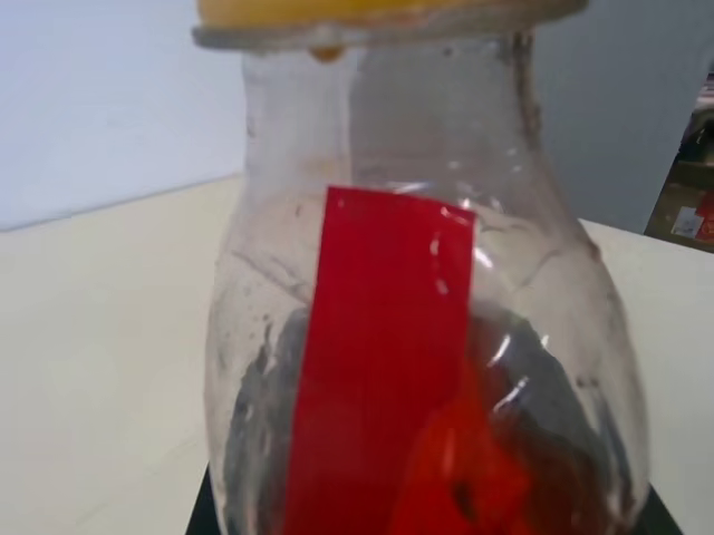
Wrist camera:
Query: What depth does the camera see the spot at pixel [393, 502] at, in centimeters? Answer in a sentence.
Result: The depth is 5.1 cm.
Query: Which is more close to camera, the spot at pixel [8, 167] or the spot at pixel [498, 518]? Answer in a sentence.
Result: I'd say the spot at pixel [498, 518].
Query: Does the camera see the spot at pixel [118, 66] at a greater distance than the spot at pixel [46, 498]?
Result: Yes
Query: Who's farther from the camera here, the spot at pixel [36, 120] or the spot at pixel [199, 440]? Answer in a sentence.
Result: The spot at pixel [36, 120] is deeper.
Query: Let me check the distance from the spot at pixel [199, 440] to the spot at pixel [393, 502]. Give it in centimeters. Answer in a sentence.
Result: That's roughly 23.0 cm.
